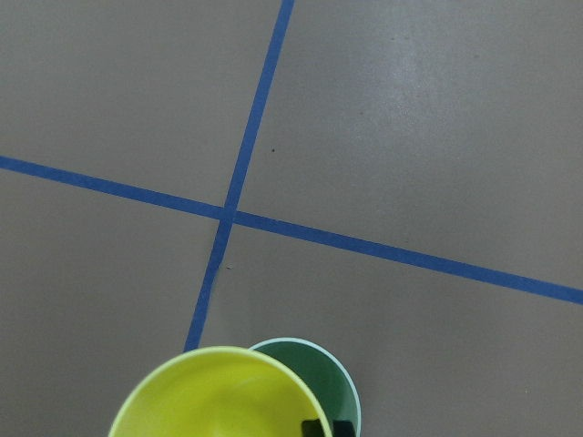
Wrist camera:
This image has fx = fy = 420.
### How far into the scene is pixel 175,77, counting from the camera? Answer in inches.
approximately 13.4 inches

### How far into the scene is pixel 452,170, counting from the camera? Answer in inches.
approximately 12.5 inches

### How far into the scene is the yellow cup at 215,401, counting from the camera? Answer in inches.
approximately 8.2 inches

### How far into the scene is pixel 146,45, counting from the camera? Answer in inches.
approximately 13.6 inches

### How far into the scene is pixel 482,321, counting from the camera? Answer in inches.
approximately 11.8 inches

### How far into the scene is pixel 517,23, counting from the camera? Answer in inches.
approximately 13.0 inches

